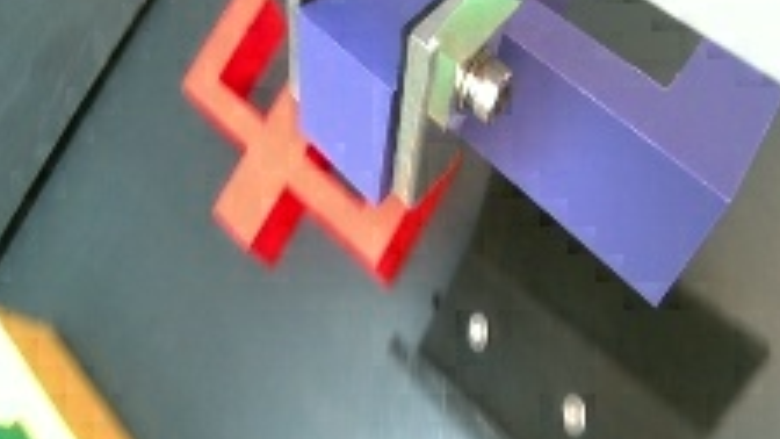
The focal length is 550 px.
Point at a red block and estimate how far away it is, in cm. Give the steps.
Position in the image: (276, 179)
Edges: (195, 58), (401, 257)
Apparent size = √((401 - 195)² + (257 - 58)²) = 286 px
Physical size ≈ 15.9 cm
Distance from the camera = focal length × physical size / apparent size = 550 × 15.9 / 286 = 30.6 cm
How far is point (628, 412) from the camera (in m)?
0.24
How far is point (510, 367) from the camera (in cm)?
26.2
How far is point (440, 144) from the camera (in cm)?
14.2
